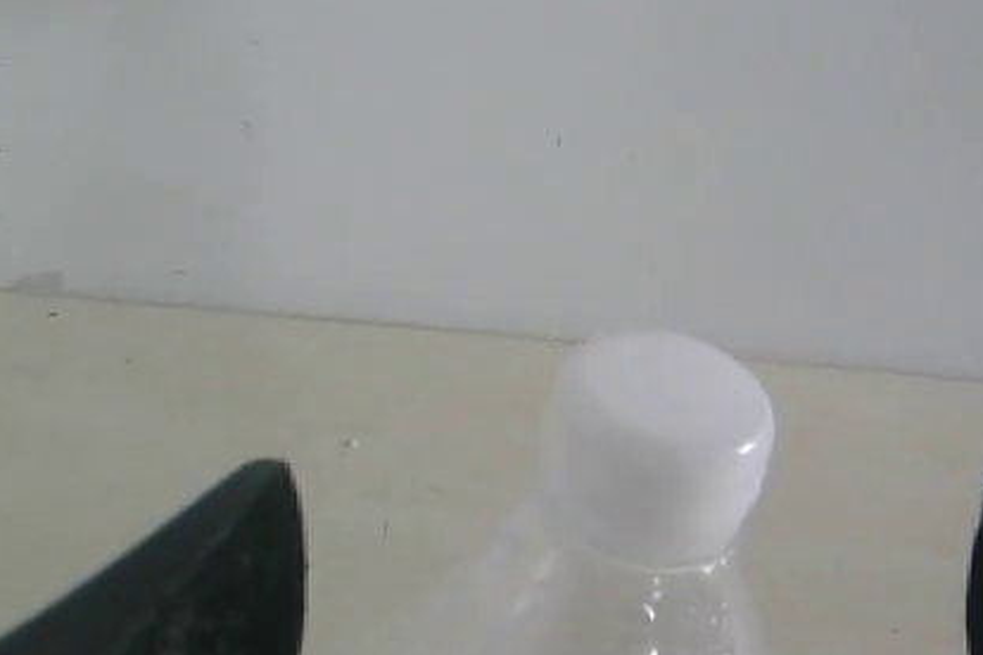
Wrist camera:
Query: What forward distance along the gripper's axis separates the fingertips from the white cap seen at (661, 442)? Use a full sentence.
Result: Looking down the gripper's axis, the fingertips are behind the white cap seen at (661, 442) by 34 millimeters.
